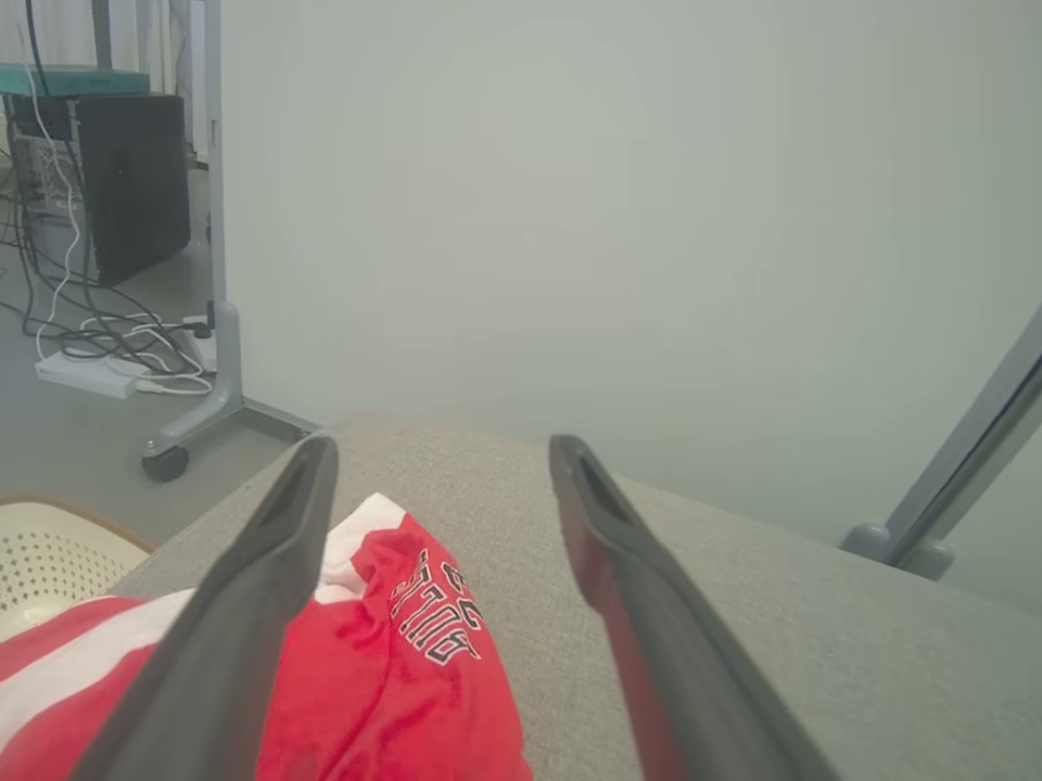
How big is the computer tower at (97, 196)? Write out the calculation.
Physical span ≈ 46.1 cm
Edges: (94, 95), (101, 284)
Span in pixels = √((101 - 94)² + (284 - 95)²) = 189 px
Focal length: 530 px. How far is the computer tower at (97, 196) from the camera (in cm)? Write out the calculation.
Distance from the camera = focal length × physical span / span in pixels = 530 × 46.1 / 189 = 129.3 cm
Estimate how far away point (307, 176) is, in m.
0.710
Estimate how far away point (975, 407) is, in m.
0.540
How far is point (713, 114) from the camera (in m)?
0.518
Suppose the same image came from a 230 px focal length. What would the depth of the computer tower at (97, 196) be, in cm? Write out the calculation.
Distance from the camera = focal length × physical span / span in pixels = 230 × 46.1 / 189 = 56.1 cm
